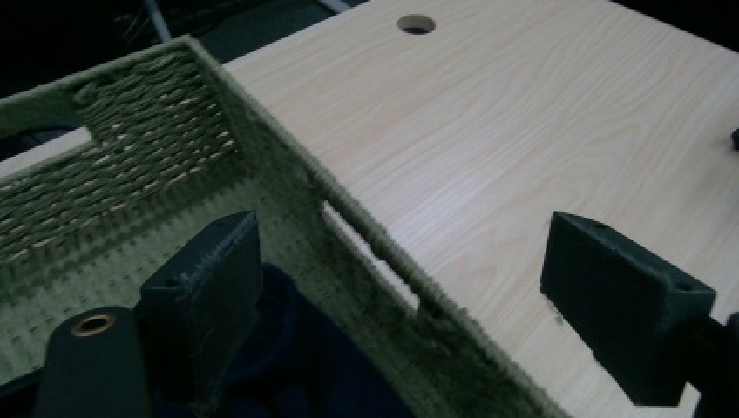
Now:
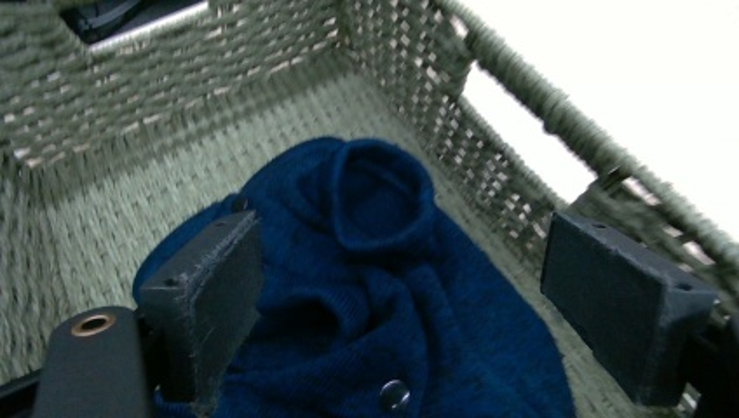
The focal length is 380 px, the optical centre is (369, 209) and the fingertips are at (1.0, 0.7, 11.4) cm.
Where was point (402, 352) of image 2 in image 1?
out of view
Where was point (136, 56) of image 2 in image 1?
[16, 191]
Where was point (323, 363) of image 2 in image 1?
out of view
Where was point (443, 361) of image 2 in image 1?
out of view
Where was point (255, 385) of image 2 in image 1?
out of view
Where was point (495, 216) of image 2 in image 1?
[378, 313]
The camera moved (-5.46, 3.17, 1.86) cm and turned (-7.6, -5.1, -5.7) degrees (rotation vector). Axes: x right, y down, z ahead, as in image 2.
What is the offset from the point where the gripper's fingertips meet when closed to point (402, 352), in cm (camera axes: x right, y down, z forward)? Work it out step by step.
In image 1: out of view, so can't triangulate
Depth ~ 15.9 cm
Right of the camera = (x - centre x) * depth / focal length = (402 - 369) * 15.9 / 380 = 1.4 cm
Down from the camera = (y - centre y) * depth / focal length = (352 - 209) * 15.9 / 380 = 6.0 cm
Offset = (right, down, depth) - fingertips = (1.4, 6.0, 15.9) - (1.0, 0.7, 11.4) = (0.4, 5.3, 4.5) cm
Would closing now pinch that exact spot? no
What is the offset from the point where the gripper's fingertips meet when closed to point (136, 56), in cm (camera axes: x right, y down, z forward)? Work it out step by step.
In image 1: (16, 191)
Lens distortion: small
With the camera's turn undone = (16, 191) rotated by (7.6, 5.1, 5.7) degrees = (74, 111)
Parallax in x = 74 - 136 = -62 px
Pixels from centre = 74 - 369 = -295 px
Depth = (focal length * move right - pixels from centre * move ahead) / parallax = (380 * (-5.46) - (-295) * 1.86) / (-62) = (-2074.8 - (-548.7)) / (-62) = -1526.1 / (-62) = 24.6 cm
Right of the camera ~ -15.3 cm
Down from the camera ~ -10.0 cm
Offset = (right, down, depth) - fingertips = (-15.3, -10.0, 24.6) - (1.0, 0.7, 11.4) = (-16.3, -10.7, 13.2) cm
Would closing now pinch that exact spot? no
